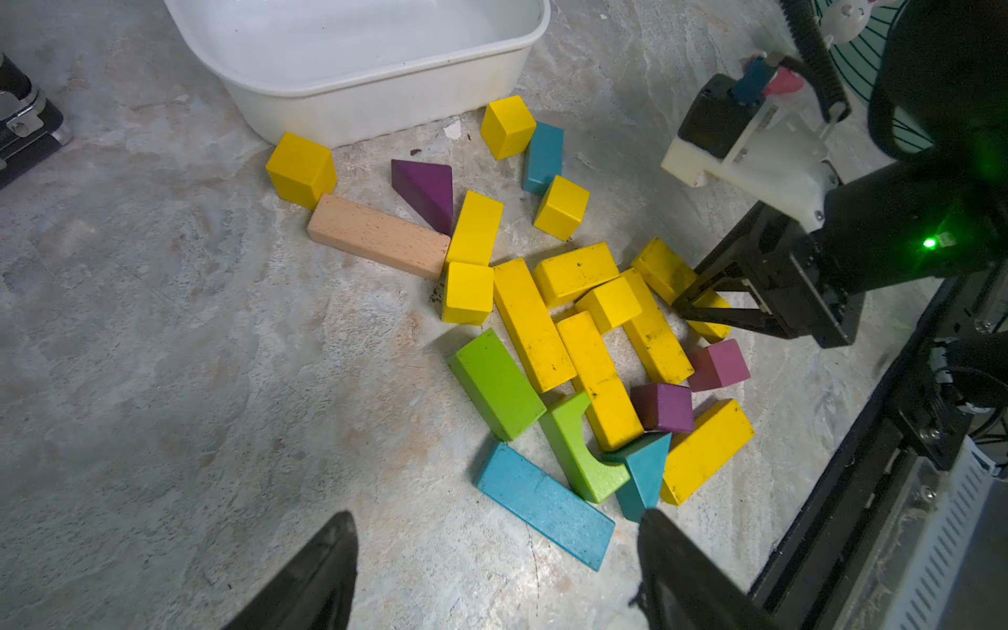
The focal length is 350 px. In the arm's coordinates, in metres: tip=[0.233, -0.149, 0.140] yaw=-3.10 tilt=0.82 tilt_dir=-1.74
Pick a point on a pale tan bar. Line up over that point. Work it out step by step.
Pale tan bar: pixel (376, 238)
Going straight down, the gripper lands at: (448, 481)
Offset right in the picture ≈ -0.056 m
Offset up in the picture ≈ 0.142 m
Picture right, in the arm's axes = (cos(yaw), sin(yaw)) = (cos(-3.10), sin(-3.10)) = (-0.999, -0.042)
Picture up, in the arm's axes = (-sin(yaw), cos(yaw)) = (0.042, -0.999)
Move = offset right * picture right + offset up * picture up = -0.056 * (-0.999, -0.042) + 0.142 * (0.042, -0.999) = (0.062, -0.140) m
Goal = tip + move = (0.233, -0.149) + (0.062, -0.140) = (0.295, -0.289) m
Distance to move = sqrt(0.062^2 + (-0.140)^2) = 0.153 m
Lined up to begin with (within 0.02 m)? 0.153 >= 0.02, so no
